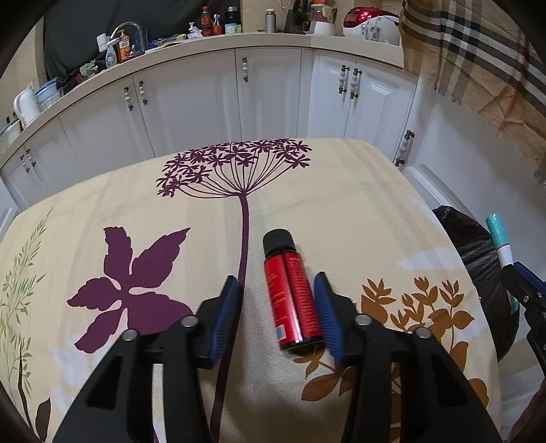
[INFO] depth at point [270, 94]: 33.3 inches
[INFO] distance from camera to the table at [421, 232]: 5.8 inches
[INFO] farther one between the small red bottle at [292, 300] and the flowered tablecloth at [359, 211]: The flowered tablecloth
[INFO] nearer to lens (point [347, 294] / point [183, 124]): Point [347, 294]
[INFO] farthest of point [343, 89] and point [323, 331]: Point [343, 89]
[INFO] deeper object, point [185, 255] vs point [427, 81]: Point [427, 81]
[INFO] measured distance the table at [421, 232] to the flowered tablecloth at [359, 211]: 2.4 inches
